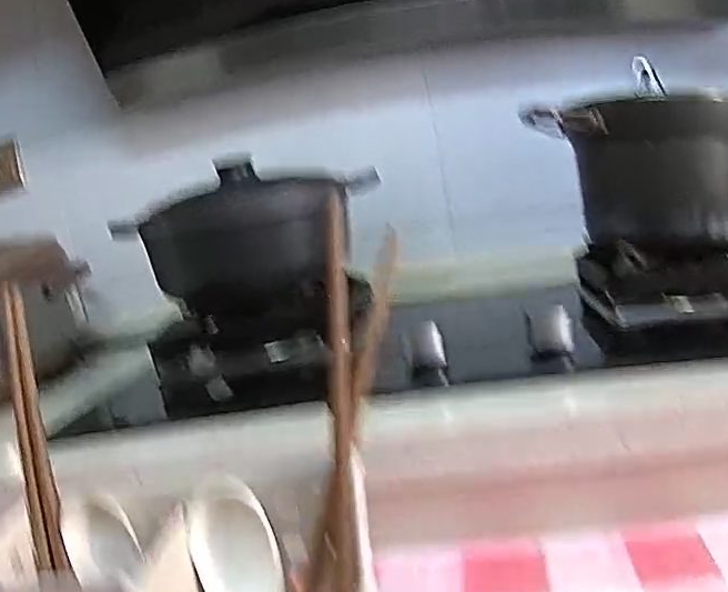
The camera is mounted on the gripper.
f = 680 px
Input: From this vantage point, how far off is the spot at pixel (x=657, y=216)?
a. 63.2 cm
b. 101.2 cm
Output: a
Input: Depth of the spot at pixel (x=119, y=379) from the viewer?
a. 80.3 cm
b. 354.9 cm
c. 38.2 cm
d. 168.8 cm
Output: a
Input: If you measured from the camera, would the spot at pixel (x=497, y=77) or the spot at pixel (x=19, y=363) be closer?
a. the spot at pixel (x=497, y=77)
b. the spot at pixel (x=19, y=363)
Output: b
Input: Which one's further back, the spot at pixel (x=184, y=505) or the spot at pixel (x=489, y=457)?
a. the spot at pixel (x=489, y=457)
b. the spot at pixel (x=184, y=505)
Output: a
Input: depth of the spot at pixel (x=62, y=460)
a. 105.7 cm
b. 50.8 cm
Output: b
